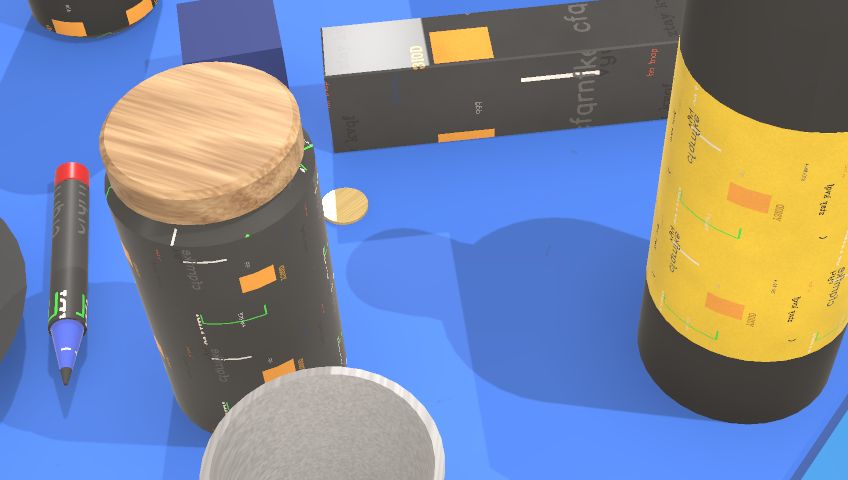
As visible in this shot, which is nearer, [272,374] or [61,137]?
[272,374]

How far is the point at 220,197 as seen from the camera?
36.0cm

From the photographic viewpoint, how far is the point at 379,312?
0.498m

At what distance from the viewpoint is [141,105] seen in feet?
1.263

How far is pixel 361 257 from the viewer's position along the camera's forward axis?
51.9 cm

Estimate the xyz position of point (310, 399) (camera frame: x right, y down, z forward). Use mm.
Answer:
(-37, 51, 388)

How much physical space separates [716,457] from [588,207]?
0.134 m

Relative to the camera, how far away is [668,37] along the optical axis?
0.535 meters

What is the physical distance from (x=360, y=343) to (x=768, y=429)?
0.162 m

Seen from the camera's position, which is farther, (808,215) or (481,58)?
(481,58)

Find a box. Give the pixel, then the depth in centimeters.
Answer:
[500,72], 53.5 centimeters

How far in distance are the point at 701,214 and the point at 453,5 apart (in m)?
0.281

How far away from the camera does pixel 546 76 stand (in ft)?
1.771

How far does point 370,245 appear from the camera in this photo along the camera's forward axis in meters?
0.523

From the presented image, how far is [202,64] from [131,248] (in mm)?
65

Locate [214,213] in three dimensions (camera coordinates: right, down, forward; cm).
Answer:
(-6.3, -0.8, 36.4)

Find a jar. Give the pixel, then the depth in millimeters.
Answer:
(222, 231), 370 millimeters

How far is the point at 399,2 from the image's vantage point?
0.637 meters

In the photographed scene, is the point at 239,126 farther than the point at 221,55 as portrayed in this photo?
No
